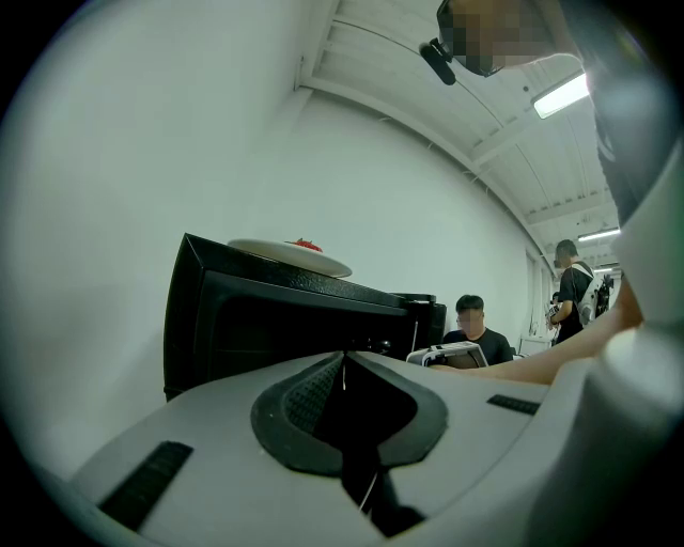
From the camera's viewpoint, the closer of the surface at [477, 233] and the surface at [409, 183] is the surface at [409, 183].
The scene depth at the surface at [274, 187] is 84.8 cm.
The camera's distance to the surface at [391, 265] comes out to 103.1 cm.
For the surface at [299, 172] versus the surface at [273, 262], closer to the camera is the surface at [273, 262].
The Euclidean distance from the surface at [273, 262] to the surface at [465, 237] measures 170.1 cm.
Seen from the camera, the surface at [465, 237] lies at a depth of 128.0 cm.
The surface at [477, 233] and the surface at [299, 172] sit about 172.4 cm from each other.
